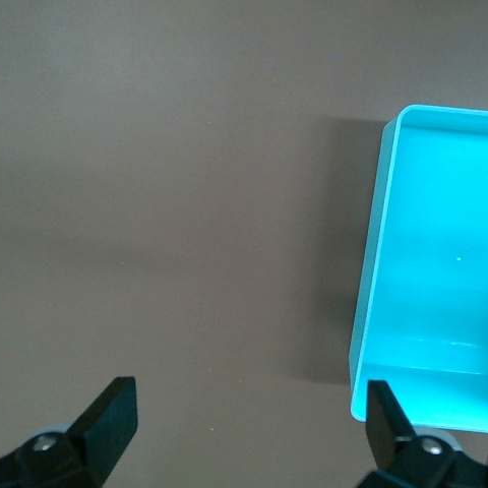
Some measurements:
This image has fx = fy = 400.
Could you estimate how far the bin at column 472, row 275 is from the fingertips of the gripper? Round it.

39 centimetres

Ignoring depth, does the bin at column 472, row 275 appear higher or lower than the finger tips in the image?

higher

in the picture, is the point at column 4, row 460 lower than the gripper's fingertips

yes

